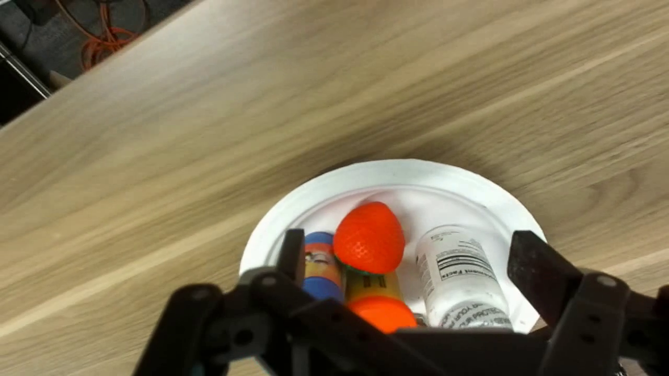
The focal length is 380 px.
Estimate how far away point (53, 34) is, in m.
1.236
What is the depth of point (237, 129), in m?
0.238
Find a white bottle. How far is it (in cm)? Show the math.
Position in the image: (465, 302)
Edge pixels: (423, 287), (494, 273)
Span in pixels = √((494 - 423)² + (287 - 273)²) = 72 px
Actual span ≈ 4.2 cm
Depth = focal length × actual span / span in pixels = 380 × 4.2 / 72 = 22.2 cm
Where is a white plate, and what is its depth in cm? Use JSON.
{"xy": [437, 195], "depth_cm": 25.0}
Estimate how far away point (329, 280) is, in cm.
23.0
